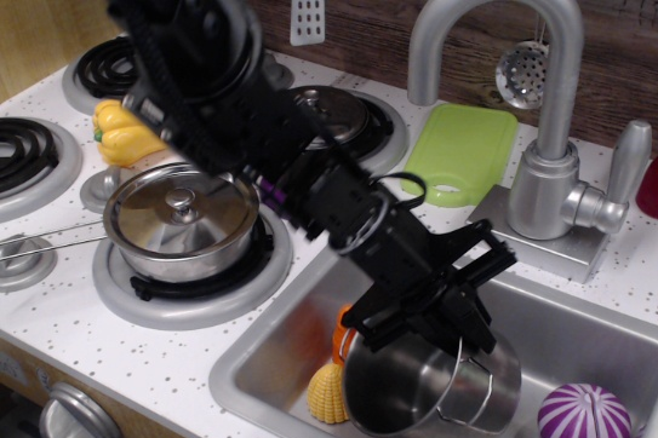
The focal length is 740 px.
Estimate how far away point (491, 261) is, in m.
0.40
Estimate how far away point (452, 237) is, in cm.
40.1
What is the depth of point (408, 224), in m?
0.40
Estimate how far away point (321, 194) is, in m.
0.36
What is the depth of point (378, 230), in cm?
36.6
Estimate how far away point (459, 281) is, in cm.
40.3
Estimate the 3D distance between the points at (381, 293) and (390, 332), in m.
0.03
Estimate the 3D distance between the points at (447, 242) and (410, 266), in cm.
2.9
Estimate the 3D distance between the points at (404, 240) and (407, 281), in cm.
2.3
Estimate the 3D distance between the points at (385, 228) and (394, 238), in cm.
1.0
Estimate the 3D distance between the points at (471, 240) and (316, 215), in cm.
8.4
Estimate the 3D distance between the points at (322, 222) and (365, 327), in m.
0.09
